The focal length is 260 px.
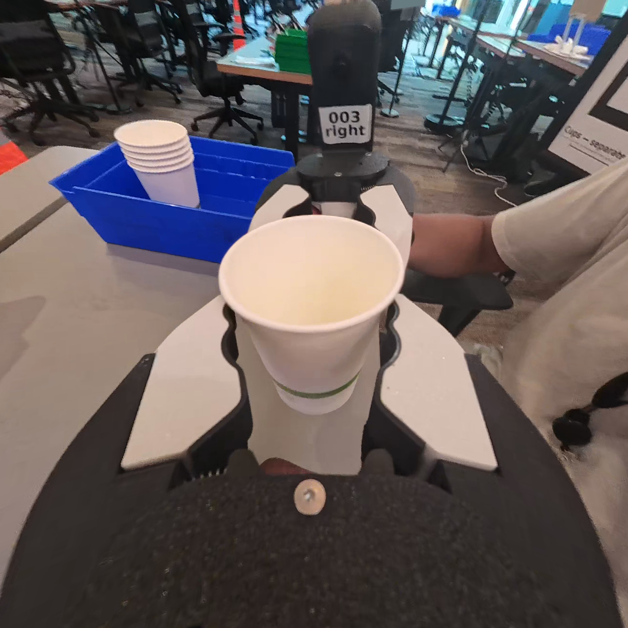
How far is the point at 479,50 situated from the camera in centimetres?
271.2

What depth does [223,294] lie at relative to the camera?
0.109 m

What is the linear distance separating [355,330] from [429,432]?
0.047 m

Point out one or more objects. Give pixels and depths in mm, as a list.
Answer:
- upright white paper cup (311,305): 161 mm
- blue bin (163,224): 369 mm
- grey table (68,340): 322 mm

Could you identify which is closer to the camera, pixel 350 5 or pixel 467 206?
pixel 350 5

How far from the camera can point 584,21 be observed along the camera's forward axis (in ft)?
4.855

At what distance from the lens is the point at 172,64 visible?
355.9 cm

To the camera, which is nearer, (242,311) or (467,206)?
(242,311)

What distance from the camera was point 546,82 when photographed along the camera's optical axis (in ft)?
5.638

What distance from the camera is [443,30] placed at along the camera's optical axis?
476.0cm

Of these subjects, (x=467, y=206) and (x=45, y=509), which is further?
(x=467, y=206)

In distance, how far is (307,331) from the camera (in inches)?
3.76

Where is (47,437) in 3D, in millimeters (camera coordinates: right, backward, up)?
(-260, -257, -120)

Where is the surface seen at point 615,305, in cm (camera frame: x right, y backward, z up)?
(30.6, -26.8, 0.8)

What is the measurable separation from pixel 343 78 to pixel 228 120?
9.436ft

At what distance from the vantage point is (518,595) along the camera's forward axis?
0.038 m

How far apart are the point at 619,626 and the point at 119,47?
14.198 ft

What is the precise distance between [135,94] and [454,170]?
350.5 centimetres
